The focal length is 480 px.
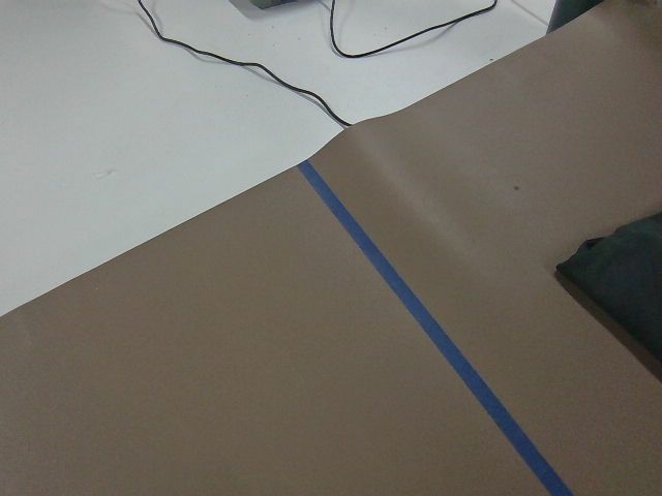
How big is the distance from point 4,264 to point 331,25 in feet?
1.593

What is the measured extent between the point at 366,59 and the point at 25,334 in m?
0.481

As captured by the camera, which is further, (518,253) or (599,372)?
(518,253)

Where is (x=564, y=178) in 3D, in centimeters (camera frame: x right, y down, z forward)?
(17.6, -5.5, 36.4)

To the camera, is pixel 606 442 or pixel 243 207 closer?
pixel 606 442

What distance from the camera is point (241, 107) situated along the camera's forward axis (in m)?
0.579

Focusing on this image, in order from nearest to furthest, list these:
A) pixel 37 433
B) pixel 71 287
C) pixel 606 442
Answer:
pixel 606 442, pixel 37 433, pixel 71 287

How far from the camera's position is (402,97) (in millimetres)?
569

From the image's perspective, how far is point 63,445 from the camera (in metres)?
0.293

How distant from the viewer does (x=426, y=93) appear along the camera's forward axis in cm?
56.9

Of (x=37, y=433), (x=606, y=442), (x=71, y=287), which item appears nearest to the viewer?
(x=606, y=442)

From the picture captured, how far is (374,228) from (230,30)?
45.1 cm

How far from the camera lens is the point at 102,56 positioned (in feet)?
2.128

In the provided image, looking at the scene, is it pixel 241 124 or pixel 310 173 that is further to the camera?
pixel 241 124

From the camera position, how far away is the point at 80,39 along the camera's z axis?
67.1 centimetres

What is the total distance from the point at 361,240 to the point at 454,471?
0.161 m

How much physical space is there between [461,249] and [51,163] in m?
0.476

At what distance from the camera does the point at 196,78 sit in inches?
24.09

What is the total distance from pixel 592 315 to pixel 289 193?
8.98 inches

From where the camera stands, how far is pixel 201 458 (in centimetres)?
28.4

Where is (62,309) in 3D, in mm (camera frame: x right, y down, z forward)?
(-190, 42, 340)

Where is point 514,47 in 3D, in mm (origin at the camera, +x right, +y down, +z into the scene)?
(229, -255, 601)

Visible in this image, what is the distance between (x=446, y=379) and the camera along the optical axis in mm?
295
